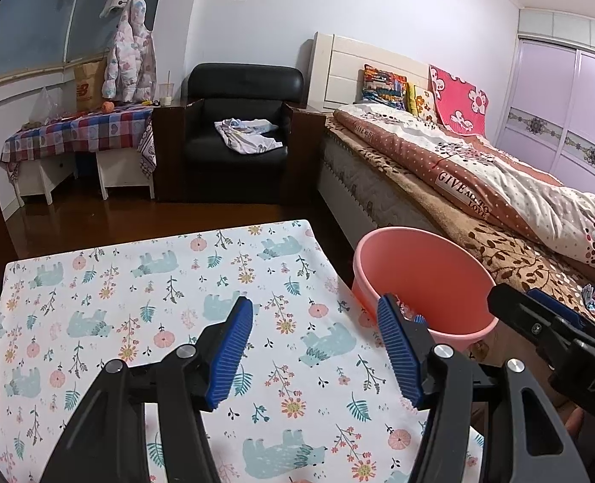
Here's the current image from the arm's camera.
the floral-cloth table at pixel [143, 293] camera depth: 0.269 meters
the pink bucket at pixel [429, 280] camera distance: 0.416 meters
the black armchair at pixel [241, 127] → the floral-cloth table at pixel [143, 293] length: 1.281 meters
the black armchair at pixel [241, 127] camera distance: 1.339 meters
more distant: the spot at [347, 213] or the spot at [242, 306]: the spot at [347, 213]
